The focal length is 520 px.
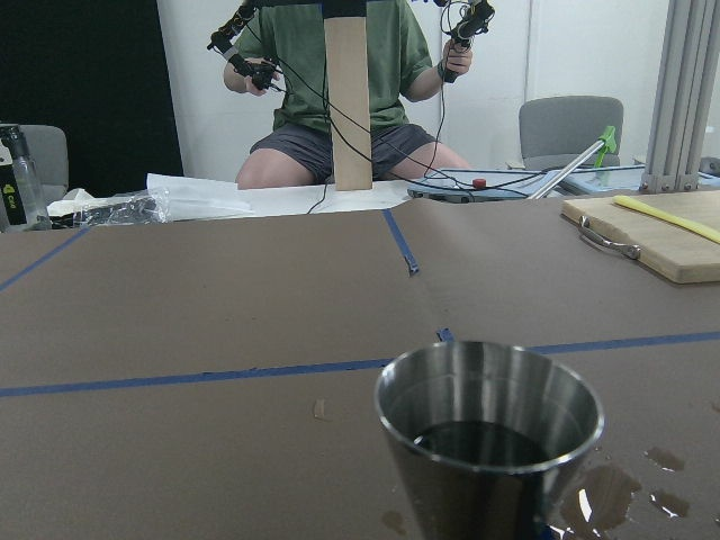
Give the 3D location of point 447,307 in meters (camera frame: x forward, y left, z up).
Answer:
(0.425, -0.070, -0.028)

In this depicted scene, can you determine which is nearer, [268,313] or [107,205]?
[268,313]

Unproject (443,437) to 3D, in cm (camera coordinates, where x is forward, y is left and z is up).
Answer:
(13.4, -2.1, -4.2)

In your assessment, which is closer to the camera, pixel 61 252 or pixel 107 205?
pixel 61 252

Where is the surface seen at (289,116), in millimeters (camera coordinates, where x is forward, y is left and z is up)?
(1648, 223, 493)

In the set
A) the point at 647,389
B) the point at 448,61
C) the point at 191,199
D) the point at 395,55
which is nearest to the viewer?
the point at 647,389

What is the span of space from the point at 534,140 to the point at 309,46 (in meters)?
1.21

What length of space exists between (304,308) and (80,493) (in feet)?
0.71

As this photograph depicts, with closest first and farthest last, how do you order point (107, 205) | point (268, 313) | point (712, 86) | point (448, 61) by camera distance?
point (268, 313)
point (712, 86)
point (107, 205)
point (448, 61)

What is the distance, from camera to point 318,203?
3.810ft

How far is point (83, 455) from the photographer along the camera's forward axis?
279 mm

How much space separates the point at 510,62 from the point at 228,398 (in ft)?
8.50

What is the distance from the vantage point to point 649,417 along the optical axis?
0.28 meters

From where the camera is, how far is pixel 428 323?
15.71 inches

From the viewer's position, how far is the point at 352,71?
4.014 ft

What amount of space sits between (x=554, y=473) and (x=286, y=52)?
1.66 meters

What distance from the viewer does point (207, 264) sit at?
548 mm

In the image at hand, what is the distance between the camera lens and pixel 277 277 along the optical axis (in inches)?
19.85

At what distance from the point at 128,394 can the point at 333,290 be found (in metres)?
0.19

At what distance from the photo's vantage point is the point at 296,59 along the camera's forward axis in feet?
5.15

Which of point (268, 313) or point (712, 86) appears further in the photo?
point (712, 86)

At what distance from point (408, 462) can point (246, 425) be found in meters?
0.21

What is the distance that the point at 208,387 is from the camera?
1.094 feet
